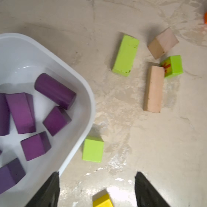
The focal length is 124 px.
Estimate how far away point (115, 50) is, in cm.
22.3
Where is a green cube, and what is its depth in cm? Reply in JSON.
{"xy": [92, 149], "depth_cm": 18.3}
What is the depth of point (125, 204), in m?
0.212
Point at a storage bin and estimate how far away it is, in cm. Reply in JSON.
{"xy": [2, 38], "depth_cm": 14.7}
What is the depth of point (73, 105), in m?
0.212
